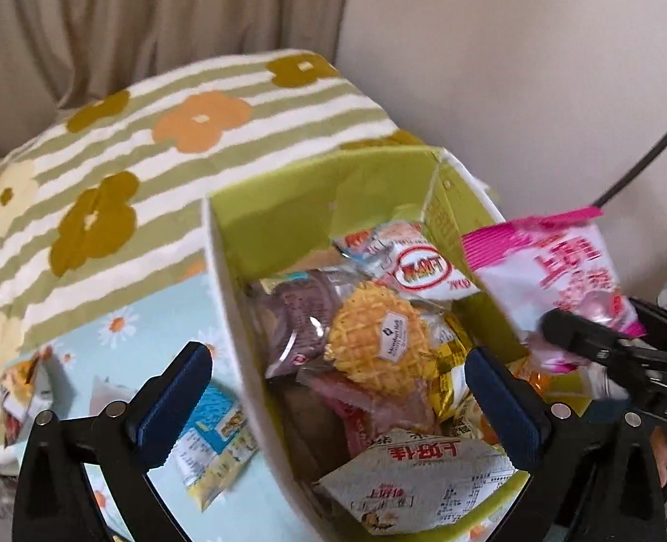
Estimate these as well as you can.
- Need depth of the spot at pixel x=407, y=225 from the camera. I need it in cm. Roughly is fine.
- 30 centimetres
- How far from the camera would you say the spot at pixel x=314, y=246 is, in cm? Roughly is fine.
- 34 centimetres
- Distance to the spot at pixel x=336, y=3 exceeds distance to the spot at pixel x=464, y=451 by how much, in cm? Roughly is fine.
- 71 centimetres
- Tell me the distance from the viewpoint to the spot at pixel x=446, y=325. I need it in cm. Roughly is fine.
- 26 centimetres
- what depth is the spot at pixel x=294, y=97 at
I need it in cm. Roughly is fine.
- 79 centimetres
- what depth is the spot at pixel x=149, y=130 at
I need it in cm. Roughly is fine.
- 67 centimetres
